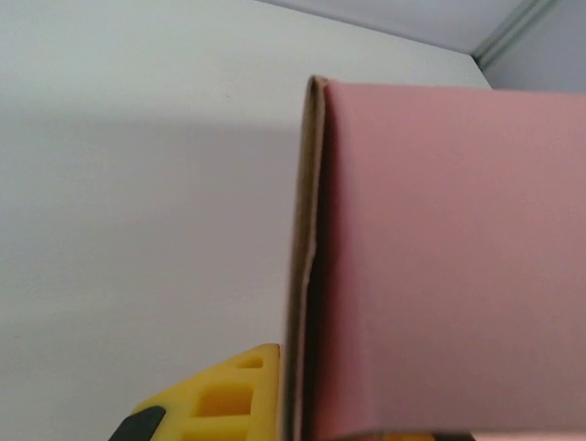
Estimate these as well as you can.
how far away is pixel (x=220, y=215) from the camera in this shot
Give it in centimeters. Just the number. 30.7
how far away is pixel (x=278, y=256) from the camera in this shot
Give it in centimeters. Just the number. 31.3
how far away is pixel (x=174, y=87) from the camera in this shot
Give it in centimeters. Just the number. 34.9
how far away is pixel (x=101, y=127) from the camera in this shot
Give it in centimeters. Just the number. 29.6
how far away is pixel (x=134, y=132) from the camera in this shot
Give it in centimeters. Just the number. 30.8
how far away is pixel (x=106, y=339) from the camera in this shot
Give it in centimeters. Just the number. 22.9
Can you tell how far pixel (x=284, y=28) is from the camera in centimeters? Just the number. 47.1
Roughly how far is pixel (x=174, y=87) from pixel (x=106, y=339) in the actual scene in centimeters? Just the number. 22.8
